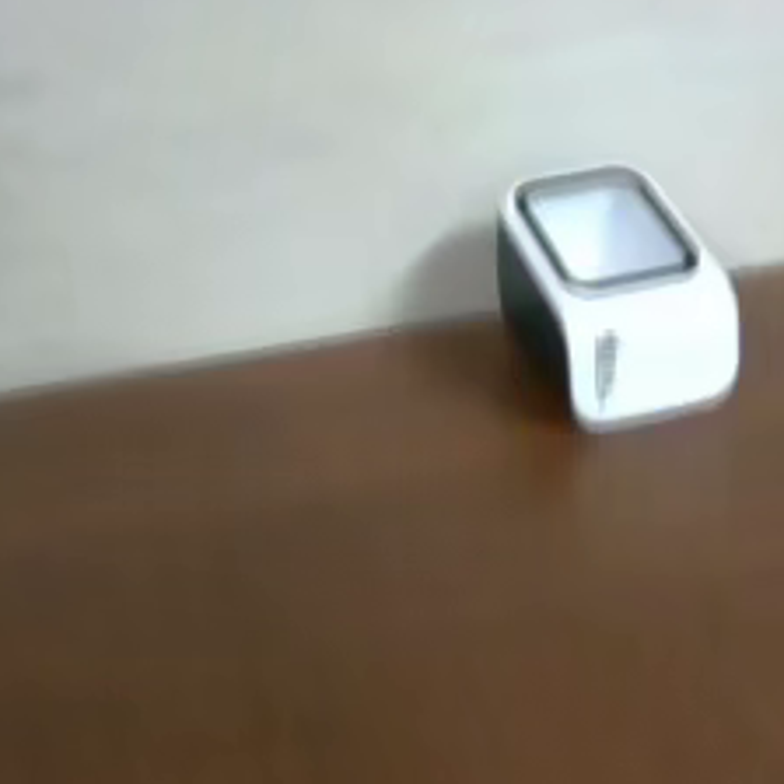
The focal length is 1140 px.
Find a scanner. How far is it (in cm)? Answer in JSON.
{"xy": [621, 299], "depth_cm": 54.6}
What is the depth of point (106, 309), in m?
0.647
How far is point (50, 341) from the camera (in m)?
0.650
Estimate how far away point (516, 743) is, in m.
0.401
